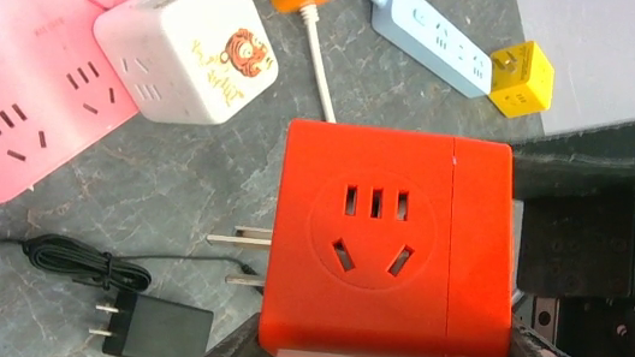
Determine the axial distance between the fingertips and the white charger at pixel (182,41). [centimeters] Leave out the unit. 13.8
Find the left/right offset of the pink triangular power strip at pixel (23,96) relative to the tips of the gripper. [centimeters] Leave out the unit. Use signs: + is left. +16.1
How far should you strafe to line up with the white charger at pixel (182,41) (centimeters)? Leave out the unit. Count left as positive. +8.9
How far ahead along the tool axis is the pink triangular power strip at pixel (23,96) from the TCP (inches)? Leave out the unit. 4.8
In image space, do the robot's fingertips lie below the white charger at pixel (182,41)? yes
